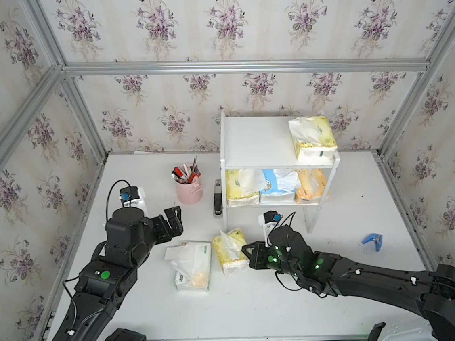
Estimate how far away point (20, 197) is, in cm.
79.8
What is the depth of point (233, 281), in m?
0.880
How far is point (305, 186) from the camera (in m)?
0.863
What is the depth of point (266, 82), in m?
1.043
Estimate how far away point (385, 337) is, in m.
0.629
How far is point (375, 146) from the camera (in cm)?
126.8
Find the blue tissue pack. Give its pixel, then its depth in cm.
(272, 193), 83.7 cm
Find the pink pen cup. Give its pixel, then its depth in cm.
(188, 193), 100.9 cm
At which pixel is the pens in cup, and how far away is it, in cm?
(185, 175), 102.3 cm
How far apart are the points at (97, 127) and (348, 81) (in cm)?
95.6
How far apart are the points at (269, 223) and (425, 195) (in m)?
0.651
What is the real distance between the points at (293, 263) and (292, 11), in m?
0.719
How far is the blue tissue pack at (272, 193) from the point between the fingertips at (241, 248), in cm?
17.6
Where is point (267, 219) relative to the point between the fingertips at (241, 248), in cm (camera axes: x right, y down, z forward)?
6.5, -9.0, -6.4
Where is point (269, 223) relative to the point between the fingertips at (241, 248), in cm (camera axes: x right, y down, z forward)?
7.0, -8.1, -7.3
